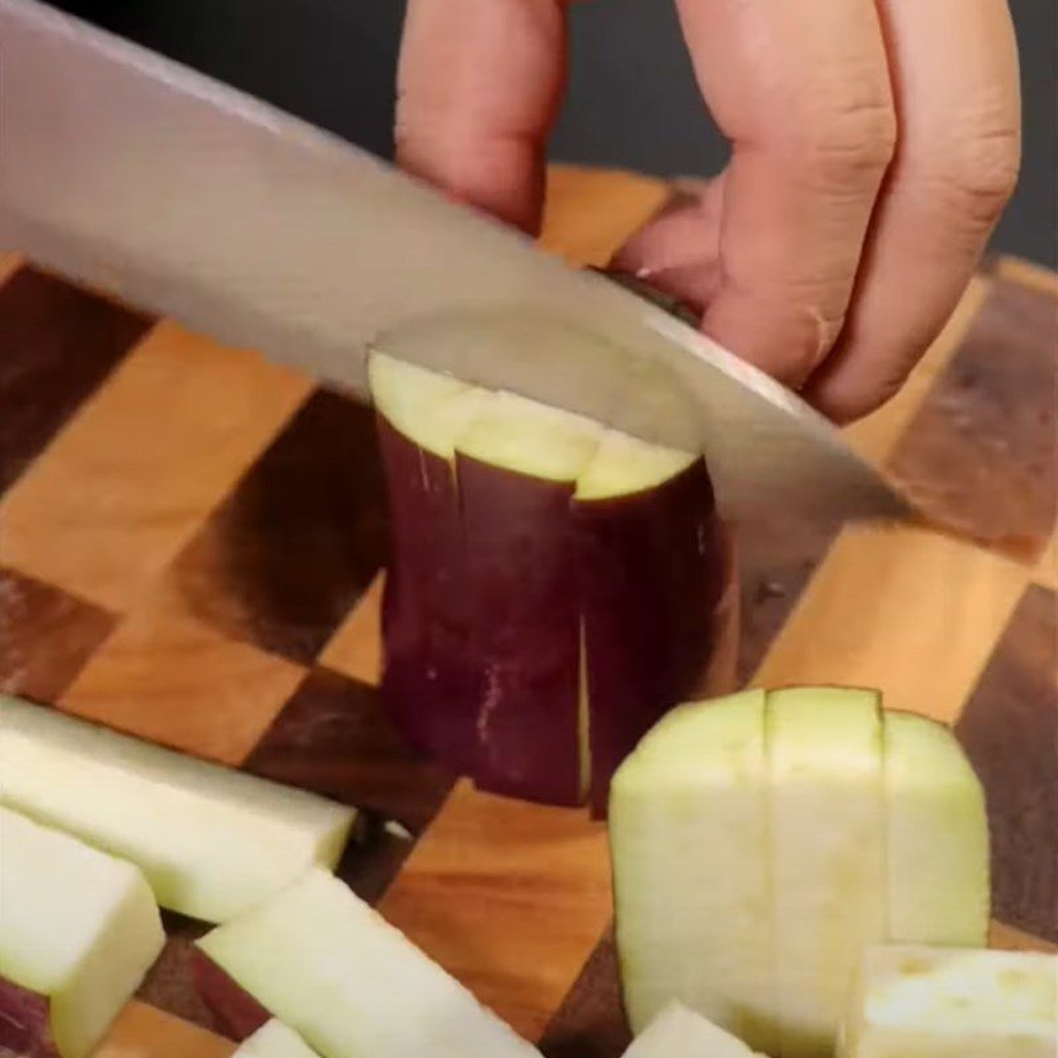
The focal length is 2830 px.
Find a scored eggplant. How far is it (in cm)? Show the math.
Pixel: (541, 586)
Edges: (454, 380), (605, 808)
Size in the image = √((605 - 454)² + (808 - 380)²) = 454 px
Physical size ≈ 8.0 cm
Depth = focal length × physical size / size in the image = 2830 × 8.0 / 454 = 49.9 cm
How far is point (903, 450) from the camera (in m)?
0.57
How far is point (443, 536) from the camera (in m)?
0.49
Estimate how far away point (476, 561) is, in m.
0.49
